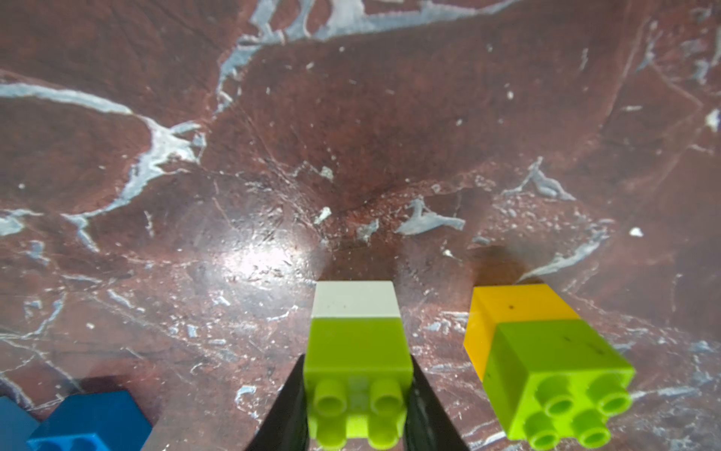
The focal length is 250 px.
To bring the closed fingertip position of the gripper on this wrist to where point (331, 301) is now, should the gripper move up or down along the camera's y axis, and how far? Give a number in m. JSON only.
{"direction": "up", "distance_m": 0.024}

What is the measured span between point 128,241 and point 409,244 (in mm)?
109

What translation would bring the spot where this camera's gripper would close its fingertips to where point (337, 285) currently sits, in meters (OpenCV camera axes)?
(-0.008, -0.027, 0.007)

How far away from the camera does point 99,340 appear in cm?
11.7

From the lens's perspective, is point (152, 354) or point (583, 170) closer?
point (583, 170)

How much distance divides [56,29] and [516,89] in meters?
0.14

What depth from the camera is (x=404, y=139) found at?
85 millimetres

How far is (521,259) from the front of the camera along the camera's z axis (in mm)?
105

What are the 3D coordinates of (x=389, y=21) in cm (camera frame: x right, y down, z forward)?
(1.0, -5.3, 7.2)

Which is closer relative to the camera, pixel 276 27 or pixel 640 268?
pixel 276 27

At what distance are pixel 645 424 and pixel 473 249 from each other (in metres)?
0.17

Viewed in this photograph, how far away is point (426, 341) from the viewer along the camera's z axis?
0.12 meters

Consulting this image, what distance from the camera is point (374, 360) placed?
73 mm

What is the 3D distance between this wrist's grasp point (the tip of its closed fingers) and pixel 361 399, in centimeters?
2.2

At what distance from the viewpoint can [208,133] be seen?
0.08 meters

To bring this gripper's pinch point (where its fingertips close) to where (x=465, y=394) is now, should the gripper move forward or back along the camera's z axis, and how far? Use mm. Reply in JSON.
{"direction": "forward", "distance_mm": 43}

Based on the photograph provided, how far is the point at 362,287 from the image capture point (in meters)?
0.10

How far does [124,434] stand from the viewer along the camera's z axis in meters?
0.13

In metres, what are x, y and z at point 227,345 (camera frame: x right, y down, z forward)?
(-0.061, 0.055, 0.120)

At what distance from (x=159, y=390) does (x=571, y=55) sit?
21.9 cm

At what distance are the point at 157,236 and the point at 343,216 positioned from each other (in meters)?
0.07

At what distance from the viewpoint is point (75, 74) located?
0.08 m

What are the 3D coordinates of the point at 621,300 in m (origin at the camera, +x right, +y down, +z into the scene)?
(0.121, 0.033, 0.115)

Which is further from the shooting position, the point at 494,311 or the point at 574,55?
the point at 494,311

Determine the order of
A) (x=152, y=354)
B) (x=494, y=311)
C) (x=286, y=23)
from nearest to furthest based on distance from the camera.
1. (x=286, y=23)
2. (x=494, y=311)
3. (x=152, y=354)

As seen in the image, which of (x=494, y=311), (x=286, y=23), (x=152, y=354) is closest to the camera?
(x=286, y=23)

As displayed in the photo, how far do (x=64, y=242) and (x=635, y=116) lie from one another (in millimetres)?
210
